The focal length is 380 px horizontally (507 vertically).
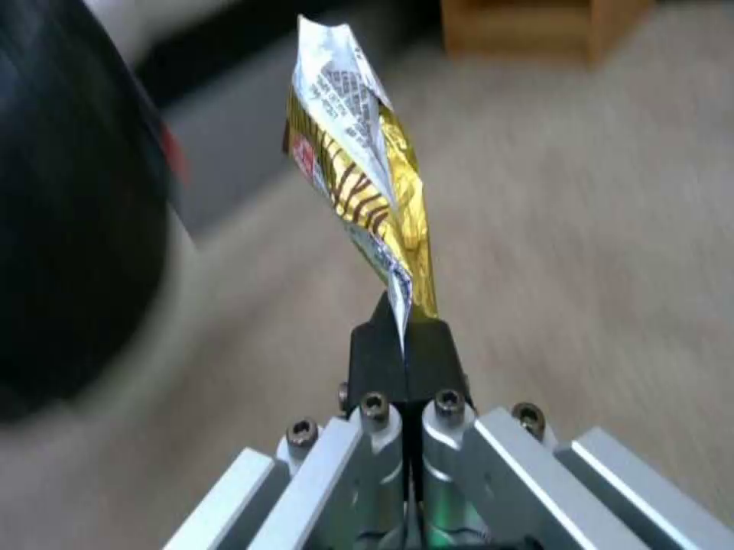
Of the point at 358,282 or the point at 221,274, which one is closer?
the point at 358,282

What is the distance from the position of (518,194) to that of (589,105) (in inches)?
9.92

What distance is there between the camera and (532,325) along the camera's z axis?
1.430 feet

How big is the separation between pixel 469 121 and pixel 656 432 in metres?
0.58

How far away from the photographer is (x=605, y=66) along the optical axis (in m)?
0.78

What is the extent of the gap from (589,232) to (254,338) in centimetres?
47.4

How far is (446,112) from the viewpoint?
0.84m

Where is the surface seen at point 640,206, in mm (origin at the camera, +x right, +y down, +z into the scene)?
(369, -65, 506)

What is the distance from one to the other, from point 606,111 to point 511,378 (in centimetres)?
49.5

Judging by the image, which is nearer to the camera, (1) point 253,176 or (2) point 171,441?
(2) point 171,441

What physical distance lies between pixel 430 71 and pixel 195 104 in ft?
2.00

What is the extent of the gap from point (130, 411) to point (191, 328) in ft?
0.40

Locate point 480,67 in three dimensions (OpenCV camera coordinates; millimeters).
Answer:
(286, -385, 949)

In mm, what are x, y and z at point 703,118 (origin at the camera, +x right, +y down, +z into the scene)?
(529, -181, 590)

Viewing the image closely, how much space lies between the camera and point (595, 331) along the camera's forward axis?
0.41m

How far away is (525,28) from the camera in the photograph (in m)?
0.88

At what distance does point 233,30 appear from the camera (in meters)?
0.74

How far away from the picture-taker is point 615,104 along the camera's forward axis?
683mm

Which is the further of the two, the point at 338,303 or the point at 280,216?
the point at 280,216

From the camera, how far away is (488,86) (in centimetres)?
86.8

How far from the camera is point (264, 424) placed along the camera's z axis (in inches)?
17.63

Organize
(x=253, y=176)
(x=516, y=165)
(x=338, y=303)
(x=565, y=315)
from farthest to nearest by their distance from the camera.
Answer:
(x=253, y=176)
(x=516, y=165)
(x=338, y=303)
(x=565, y=315)

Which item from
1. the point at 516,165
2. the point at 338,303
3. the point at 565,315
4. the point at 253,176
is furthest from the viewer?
the point at 253,176
